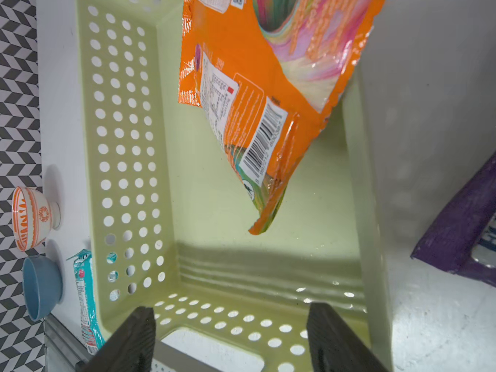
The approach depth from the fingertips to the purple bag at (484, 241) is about 3 centimetres.
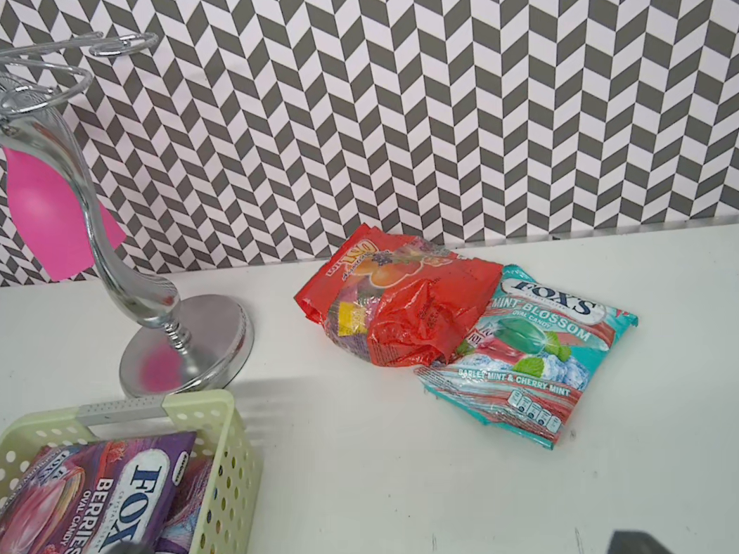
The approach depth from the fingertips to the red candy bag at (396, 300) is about 32 centimetres.
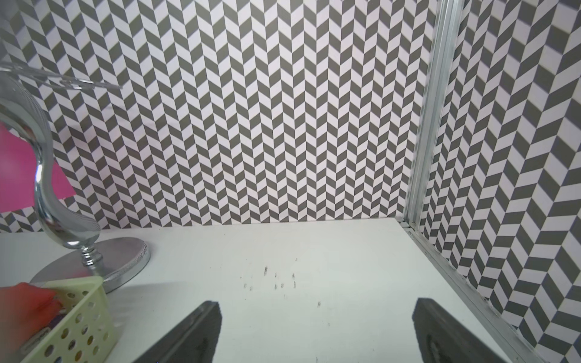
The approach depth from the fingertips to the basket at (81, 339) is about 5 centimetres.
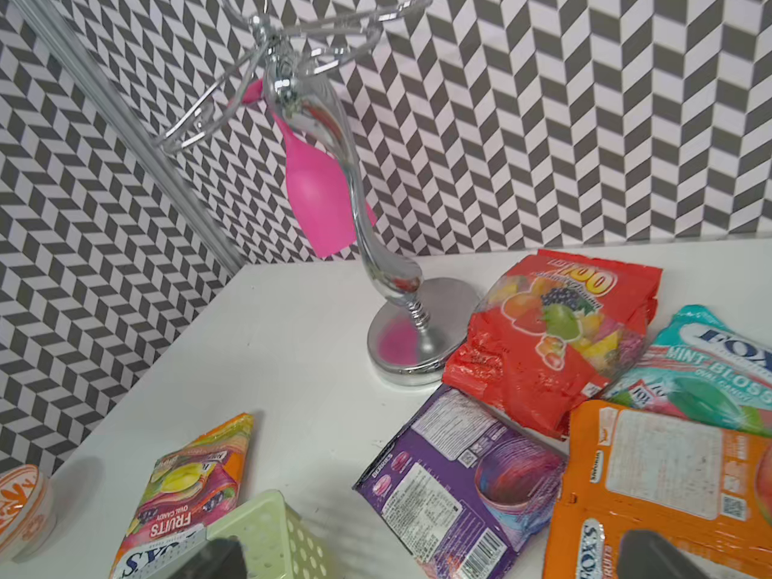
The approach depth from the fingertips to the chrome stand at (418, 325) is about 35 centimetres.
